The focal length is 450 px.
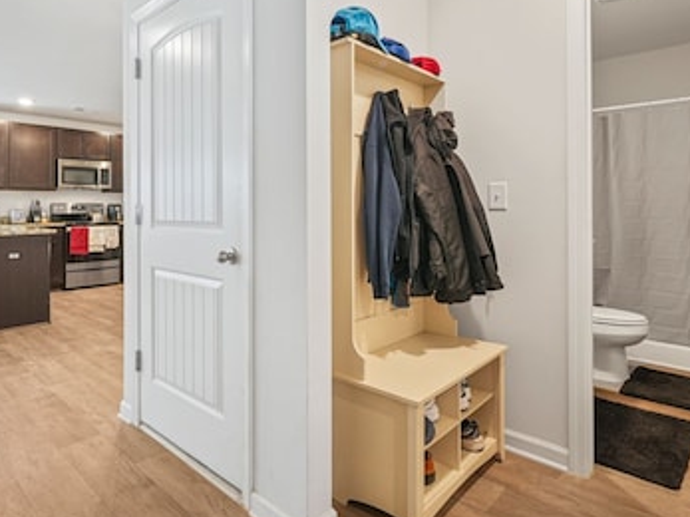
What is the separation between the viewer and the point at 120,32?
2.82m

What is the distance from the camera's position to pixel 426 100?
2.14 m

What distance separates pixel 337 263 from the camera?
1653 millimetres

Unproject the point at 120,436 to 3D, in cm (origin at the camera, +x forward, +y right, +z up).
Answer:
(209, -106, -80)

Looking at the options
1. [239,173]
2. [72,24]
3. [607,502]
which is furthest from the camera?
[72,24]

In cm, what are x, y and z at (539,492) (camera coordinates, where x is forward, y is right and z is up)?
(190, 69, -83)

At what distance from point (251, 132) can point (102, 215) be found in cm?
554

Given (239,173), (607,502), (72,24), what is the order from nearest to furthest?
(239,173)
(607,502)
(72,24)

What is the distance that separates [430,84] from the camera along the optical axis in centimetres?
207

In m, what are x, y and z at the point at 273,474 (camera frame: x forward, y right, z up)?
(1.57, -0.25, -0.69)

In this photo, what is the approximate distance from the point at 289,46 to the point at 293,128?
0.85 feet

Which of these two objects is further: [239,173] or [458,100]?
[458,100]

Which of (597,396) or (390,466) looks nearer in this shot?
(390,466)

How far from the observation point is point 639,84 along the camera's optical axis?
368 centimetres

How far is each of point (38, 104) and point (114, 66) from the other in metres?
2.07

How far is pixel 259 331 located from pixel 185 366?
0.53m

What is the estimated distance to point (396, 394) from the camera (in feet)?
4.89

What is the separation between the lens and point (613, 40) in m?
3.35

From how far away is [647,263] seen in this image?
137 inches

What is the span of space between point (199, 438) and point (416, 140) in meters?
1.45

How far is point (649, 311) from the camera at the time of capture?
11.4 ft

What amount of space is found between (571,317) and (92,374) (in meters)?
2.68

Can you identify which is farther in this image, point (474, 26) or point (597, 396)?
point (597, 396)
